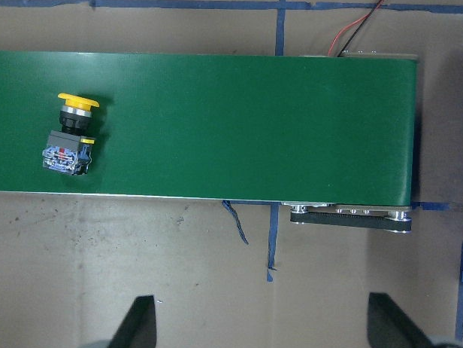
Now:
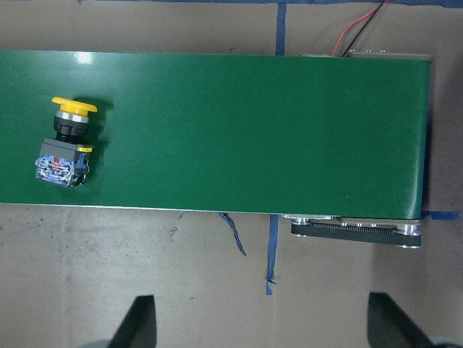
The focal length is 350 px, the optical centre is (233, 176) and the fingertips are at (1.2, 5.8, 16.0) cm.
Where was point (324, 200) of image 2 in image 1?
[319, 188]
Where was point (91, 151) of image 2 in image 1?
[93, 143]
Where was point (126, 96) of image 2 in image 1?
[126, 92]
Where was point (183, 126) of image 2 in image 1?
[178, 120]
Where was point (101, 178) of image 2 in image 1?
[103, 169]
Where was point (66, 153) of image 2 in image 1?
[70, 144]
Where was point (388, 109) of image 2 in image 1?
[379, 104]
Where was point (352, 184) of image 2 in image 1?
[346, 173]
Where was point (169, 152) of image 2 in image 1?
[166, 144]
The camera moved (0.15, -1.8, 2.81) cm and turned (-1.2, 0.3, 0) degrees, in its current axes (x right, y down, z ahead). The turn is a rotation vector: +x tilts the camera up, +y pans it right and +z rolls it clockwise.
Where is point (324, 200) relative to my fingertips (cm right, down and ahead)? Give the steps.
In image 1: (319, 188)
Lens distortion: small
Corrected for the turn = (319, 188) rotated by (1.2, -0.3, 0) degrees = (317, 181)
Parallax in y = 181 - 200 = -19 px
Pixels from centre = 181 - 176 = 5 px
Depth = (focal length * move down - pixels from centre * move ahead) / parallax = (350 * (-1.8) - 5 * 2.81) / (-19) = (-630 - 14.05) / (-19) = -644.05 / (-19) = 33.9 cm
Right of the camera = (x - centre x) * depth / focal length = (324 - 233) * 33.9 / 350 = 8.8 cm
Down from the camera = (y - centre y) * depth / focal length = (200 - 176) * 33.9 / 350 = 2.3 cm
Offset = (right, down, depth) - fingertips = (8.8, 2.3, 33.9) - (1.2, 5.8, 16.0) = (7.6, -3.5, 17.9) cm
Would closing now pinch that exact spot? no
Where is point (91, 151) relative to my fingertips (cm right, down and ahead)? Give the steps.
In image 1: (93, 143)
Lens distortion: too large to triangulate
Depth ≈ 34.1 cm
Right of the camera = (x - centre x) * depth / focal length = (91 - 233) * 34.1 / 350 = -13.8 cm
Down from the camera = (y - centre y) * depth / focal length = (151 - 176) * 34.1 / 350 = -2.4 cm
Offset = (right, down, depth) - fingertips = (-13.8, -2.4, 34.1) - (1.2, 5.8, 16.0) = (-15.0, -8.2, 18.1) cm
Would closing now pinch that exact spot? no
